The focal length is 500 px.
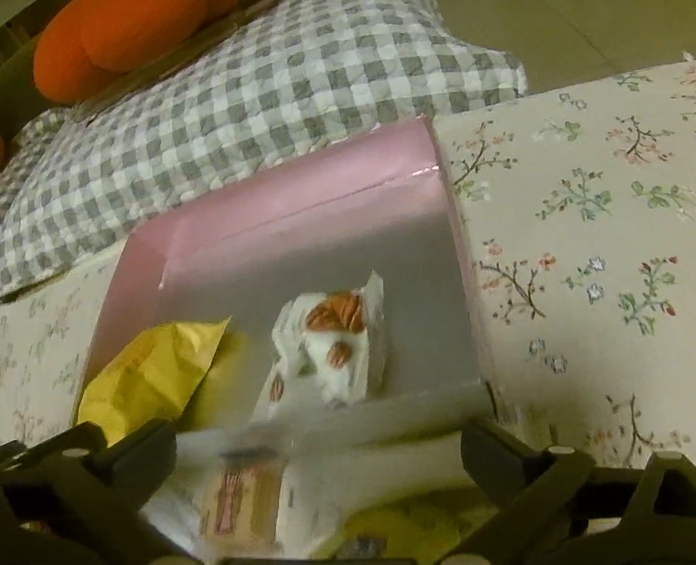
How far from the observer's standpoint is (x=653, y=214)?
0.830 feet

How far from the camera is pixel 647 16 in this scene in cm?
95.1

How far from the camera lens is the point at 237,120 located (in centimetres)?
40.7

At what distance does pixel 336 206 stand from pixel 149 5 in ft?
0.99

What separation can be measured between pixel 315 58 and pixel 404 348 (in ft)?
0.87

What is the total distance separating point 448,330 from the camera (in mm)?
260

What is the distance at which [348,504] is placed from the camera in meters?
0.21

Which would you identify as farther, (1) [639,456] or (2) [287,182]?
(2) [287,182]

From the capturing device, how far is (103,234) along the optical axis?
0.46m

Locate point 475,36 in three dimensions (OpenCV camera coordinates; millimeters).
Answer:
(333, -631, 1135)

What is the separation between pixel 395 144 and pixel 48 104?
2.316 ft

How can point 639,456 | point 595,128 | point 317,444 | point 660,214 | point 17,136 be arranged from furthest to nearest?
point 17,136
point 595,128
point 660,214
point 317,444
point 639,456

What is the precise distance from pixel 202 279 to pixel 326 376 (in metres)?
0.20

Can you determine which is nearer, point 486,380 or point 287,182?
point 486,380

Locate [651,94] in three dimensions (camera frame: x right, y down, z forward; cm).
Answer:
(23.5, -14.7, 31.2)

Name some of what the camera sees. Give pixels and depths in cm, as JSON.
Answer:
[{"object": "pink box", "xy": [296, 190], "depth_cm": 35.7}, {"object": "yellow snack packet", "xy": [153, 377], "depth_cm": 26.9}]

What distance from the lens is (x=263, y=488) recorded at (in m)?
0.23

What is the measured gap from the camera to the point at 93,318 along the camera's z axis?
401 mm
